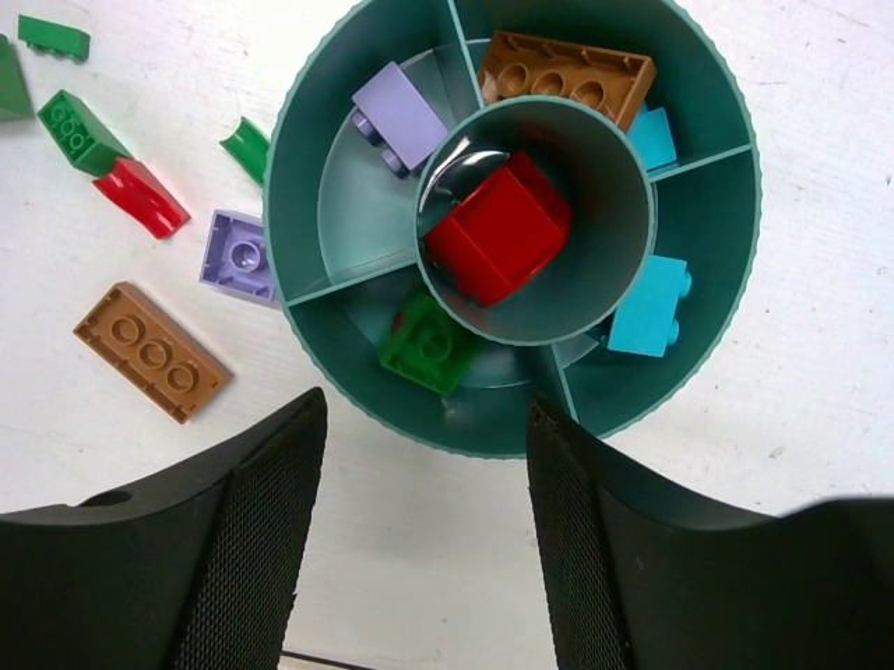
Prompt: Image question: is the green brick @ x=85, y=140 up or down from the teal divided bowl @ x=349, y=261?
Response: up

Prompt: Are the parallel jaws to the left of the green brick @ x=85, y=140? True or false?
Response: false

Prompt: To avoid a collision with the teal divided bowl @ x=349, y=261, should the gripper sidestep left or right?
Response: right

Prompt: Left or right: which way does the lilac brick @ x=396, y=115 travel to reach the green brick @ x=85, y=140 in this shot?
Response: left

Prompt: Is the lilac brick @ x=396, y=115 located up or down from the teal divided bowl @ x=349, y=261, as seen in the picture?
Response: up

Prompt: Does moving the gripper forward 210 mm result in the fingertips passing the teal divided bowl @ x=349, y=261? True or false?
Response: true

